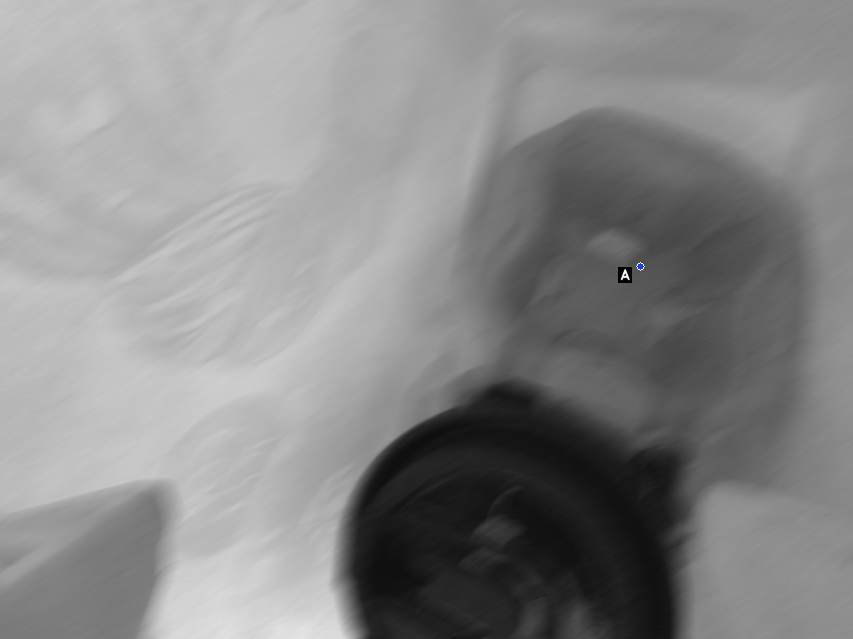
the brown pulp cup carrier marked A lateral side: right
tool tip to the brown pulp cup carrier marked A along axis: 6 inches
